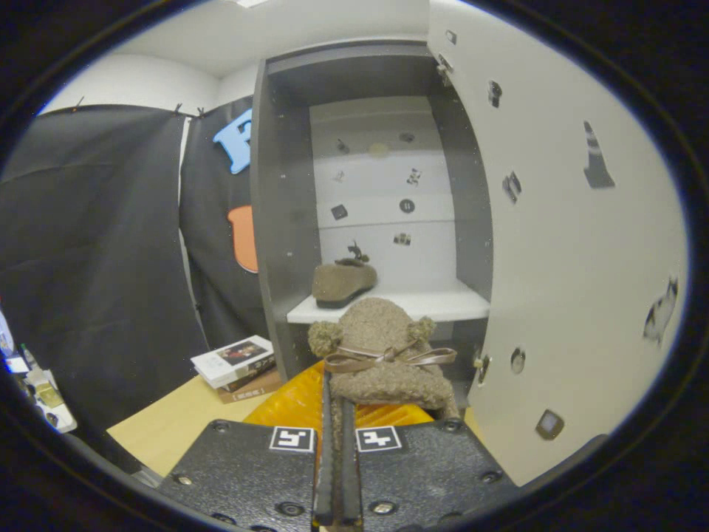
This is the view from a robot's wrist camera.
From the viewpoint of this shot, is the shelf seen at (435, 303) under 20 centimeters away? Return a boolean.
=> False
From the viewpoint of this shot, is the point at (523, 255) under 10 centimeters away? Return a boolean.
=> False
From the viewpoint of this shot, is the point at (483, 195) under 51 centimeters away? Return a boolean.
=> True
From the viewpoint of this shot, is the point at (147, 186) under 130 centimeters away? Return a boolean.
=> True
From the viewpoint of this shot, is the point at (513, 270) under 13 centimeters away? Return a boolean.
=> False
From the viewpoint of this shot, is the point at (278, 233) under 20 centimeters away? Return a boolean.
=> False
